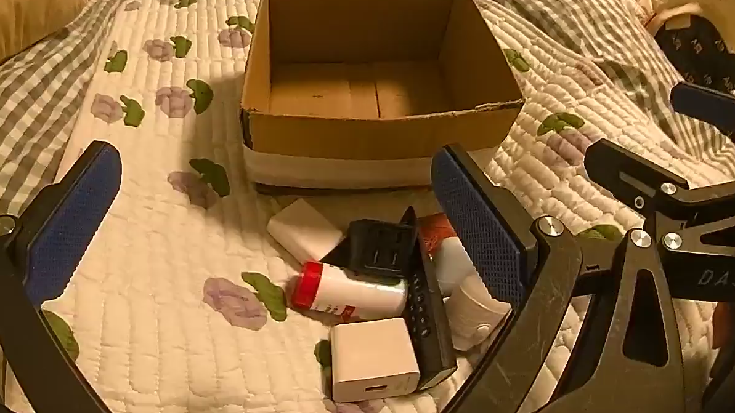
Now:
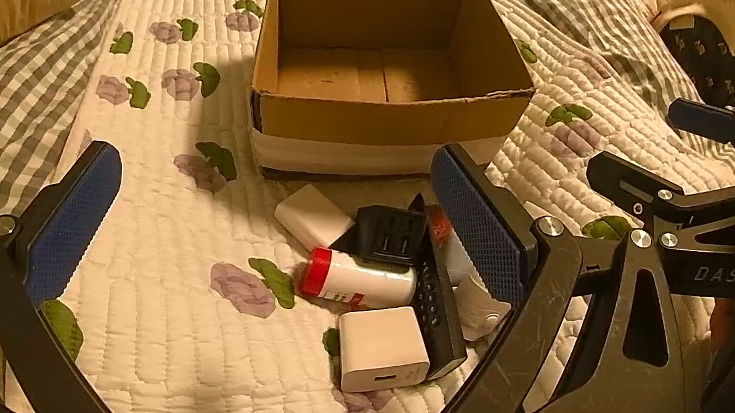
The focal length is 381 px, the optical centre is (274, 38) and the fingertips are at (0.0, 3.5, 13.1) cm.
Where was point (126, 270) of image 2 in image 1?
[119, 285]
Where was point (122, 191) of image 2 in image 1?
[117, 202]
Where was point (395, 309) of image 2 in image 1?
[386, 320]
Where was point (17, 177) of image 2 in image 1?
[14, 195]
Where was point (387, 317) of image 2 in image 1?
[378, 328]
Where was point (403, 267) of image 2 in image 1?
[393, 279]
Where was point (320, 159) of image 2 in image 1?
[310, 174]
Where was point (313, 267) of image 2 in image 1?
[304, 280]
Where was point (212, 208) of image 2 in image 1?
[205, 223]
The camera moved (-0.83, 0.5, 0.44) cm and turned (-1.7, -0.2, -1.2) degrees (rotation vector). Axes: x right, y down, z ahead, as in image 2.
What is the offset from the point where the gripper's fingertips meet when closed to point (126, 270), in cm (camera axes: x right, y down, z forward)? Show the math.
In image 1: (119, 285)
Lens distortion: too large to triangulate
Depth by eye ~ 16.8 cm
Right of the camera ~ -8.1 cm
Down from the camera ~ 12.7 cm
From the fingertips = (right, down, depth) - fingertips = (-8.1, 12.7, 16.8) - (0.0, 3.5, 13.1) = (-8.1, 9.2, 3.7) cm
Between the fingers? no
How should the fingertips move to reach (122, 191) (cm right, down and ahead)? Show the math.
In image 1: (117, 202)
Lens distortion: too large to triangulate
Depth by eye ~ 22.1 cm
Right of the camera ~ -10.0 cm
Down from the camera ~ 10.0 cm
From the fingertips = (right, down, depth) - fingertips = (-10.0, 10.0, 22.1) - (0.0, 3.5, 13.1) = (-10.0, 6.5, 9.0) cm
Between the fingers? no
